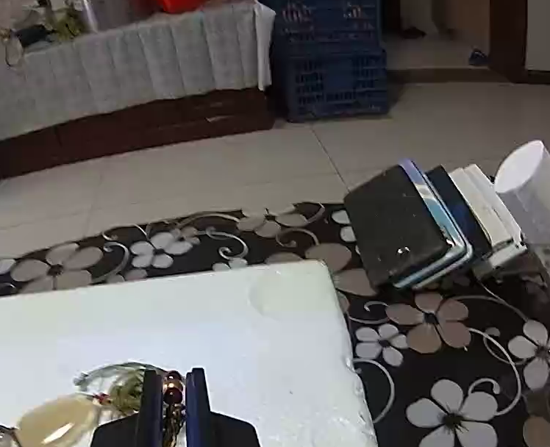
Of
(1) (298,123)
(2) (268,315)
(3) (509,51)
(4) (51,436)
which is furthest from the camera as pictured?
(3) (509,51)

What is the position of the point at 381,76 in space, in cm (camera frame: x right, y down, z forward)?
(44.2, -57.8, 170.4)

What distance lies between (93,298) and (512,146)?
173.0cm

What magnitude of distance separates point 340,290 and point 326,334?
0.536 ft

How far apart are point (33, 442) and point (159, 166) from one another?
1441mm

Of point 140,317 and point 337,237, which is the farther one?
point 337,237

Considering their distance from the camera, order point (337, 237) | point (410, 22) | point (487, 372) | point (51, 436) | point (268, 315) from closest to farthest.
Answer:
1. point (51, 436)
2. point (268, 315)
3. point (487, 372)
4. point (337, 237)
5. point (410, 22)

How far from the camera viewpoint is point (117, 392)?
184 mm

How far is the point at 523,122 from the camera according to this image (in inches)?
69.32

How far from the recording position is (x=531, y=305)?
0.348m

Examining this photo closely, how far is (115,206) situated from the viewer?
4.425 feet

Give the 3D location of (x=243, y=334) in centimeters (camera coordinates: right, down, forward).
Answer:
(-1.5, 5.5, 22.1)

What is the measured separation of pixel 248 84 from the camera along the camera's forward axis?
62.08 inches

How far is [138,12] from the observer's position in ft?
4.771

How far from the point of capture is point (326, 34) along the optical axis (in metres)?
1.575

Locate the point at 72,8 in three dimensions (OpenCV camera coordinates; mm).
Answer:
(-718, -853, 1474)

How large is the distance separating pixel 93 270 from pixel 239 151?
1202 millimetres

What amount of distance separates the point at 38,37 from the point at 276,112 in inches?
39.29

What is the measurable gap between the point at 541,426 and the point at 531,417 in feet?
0.033

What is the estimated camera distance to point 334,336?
8.59 inches

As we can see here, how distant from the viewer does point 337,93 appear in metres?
1.704

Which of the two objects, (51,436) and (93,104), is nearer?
(51,436)

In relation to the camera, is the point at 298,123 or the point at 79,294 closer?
the point at 79,294
